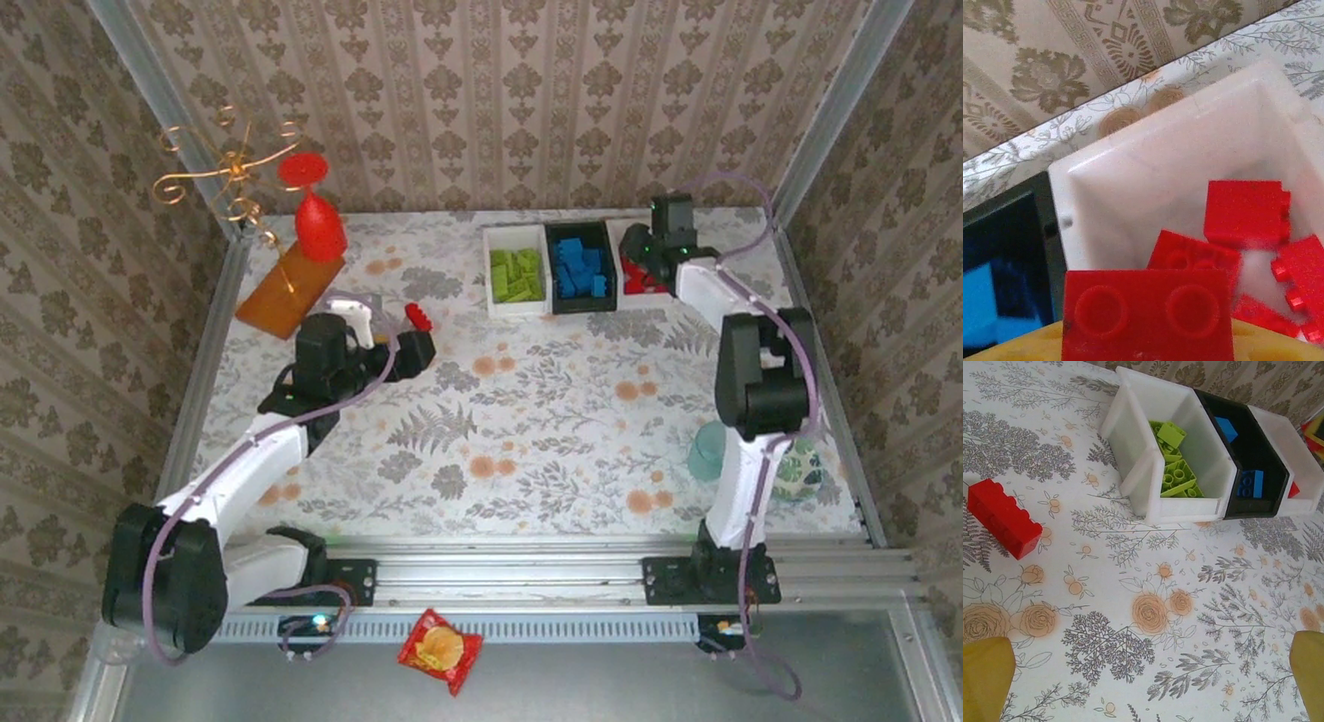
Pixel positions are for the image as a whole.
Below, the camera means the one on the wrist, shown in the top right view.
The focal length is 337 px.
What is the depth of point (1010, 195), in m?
0.177
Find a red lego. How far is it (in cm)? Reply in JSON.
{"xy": [1147, 339], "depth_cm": 6.1}
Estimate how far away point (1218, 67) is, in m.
0.254
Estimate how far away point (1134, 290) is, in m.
0.064
